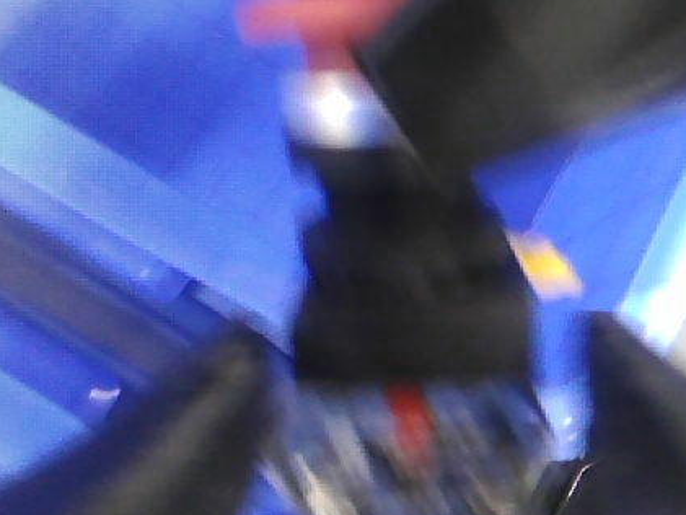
Seen from the camera, of the point at (349,286) and the point at (105,506) the further one is the point at (349,286).
In camera coordinates, the point at (408,502) has a depth of 10.9 centimeters.
Measured from the camera, the point at (88,453) is 8.7 centimeters away.
Between the point at (369,207) and the point at (647,56), the nearer to the camera turns out to be the point at (647,56).
The point at (105,506) and the point at (215,312) sit about 15.1 centimeters from each other.
